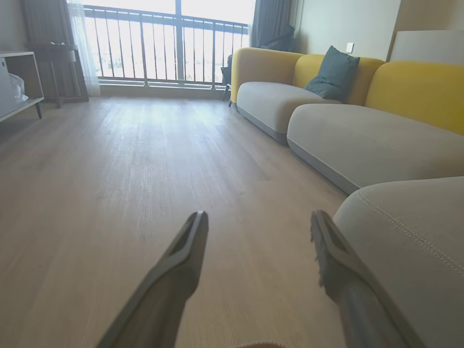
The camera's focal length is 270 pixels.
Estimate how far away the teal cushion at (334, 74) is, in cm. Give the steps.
Physical size ~ 33.3 cm
Edge pixels: (323, 97), (345, 53)
Size in the image = sqrt((345 - 323)**2 + (97 - 53)**2) = 49 px
Distance = focal length * physical size / size in the image = 270 * 33.3 / 49 = 183.5 cm
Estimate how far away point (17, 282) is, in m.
0.687
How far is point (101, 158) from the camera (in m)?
1.432
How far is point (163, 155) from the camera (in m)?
1.536
